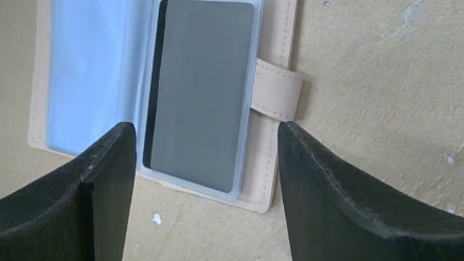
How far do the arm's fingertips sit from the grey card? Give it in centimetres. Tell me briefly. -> Distance from the claw tips to the grey card is estimated at 6.8 centimetres.
